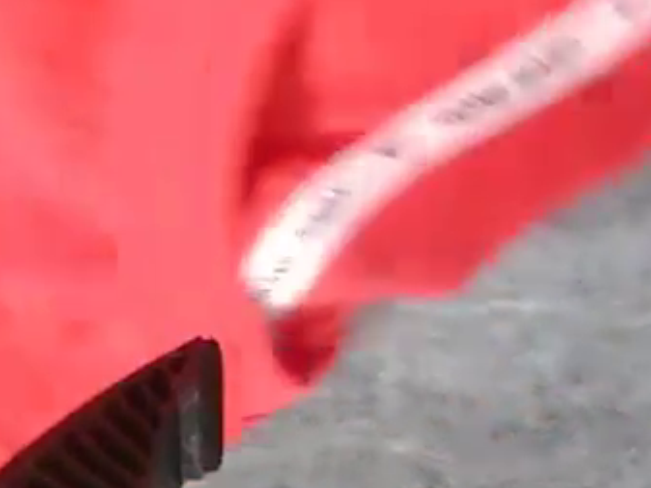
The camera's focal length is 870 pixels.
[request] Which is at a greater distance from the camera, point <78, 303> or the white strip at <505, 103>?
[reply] Point <78, 303>.
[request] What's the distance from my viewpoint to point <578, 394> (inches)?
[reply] 7.4 inches.
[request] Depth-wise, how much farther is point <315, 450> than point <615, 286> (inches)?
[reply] 1.2 inches.
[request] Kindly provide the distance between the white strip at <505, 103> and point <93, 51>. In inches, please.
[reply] 2.9 inches.
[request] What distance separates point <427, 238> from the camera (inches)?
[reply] 6.7 inches.
